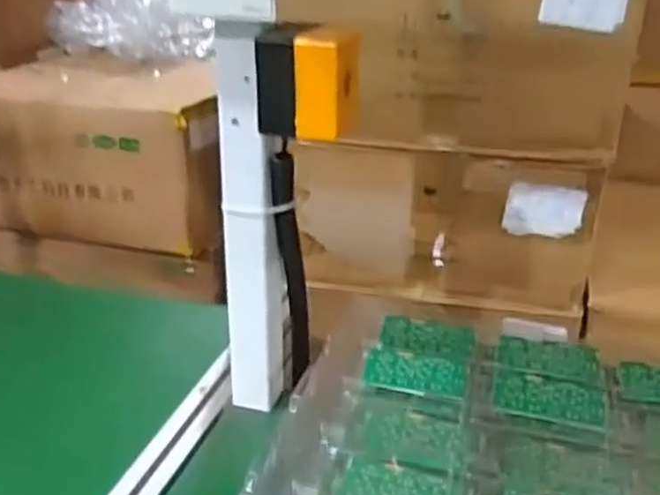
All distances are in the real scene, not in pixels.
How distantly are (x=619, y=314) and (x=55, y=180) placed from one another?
3.197 feet

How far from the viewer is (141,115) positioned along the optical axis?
115.8 cm

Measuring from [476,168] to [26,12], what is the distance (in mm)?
1071

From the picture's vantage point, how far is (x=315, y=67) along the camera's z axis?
522 mm

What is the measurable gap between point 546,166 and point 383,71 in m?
0.28

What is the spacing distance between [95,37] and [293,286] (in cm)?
116.7

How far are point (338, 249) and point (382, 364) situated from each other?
543 millimetres

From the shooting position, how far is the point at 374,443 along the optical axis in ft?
1.93

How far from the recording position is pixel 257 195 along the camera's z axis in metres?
0.60

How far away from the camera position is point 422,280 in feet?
3.85

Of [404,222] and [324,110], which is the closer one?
[324,110]

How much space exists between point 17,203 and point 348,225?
0.61 metres

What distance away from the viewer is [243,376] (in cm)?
66.6

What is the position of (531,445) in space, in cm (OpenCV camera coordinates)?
(16.5, 16.2, 58.3)

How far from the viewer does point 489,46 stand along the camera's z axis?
990 millimetres

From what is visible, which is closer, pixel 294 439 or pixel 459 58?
pixel 294 439

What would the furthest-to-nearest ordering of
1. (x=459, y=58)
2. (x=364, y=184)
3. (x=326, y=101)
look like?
(x=364, y=184) > (x=459, y=58) > (x=326, y=101)

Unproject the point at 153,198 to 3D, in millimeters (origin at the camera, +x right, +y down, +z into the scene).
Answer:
(-303, -85, 1227)

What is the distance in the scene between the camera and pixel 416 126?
3.440 feet

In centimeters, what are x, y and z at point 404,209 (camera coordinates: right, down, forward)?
(11.8, -6.0, 112.4)

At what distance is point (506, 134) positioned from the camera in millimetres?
1046

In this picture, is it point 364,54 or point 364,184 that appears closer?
point 364,54

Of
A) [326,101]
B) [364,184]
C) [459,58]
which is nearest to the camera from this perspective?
[326,101]
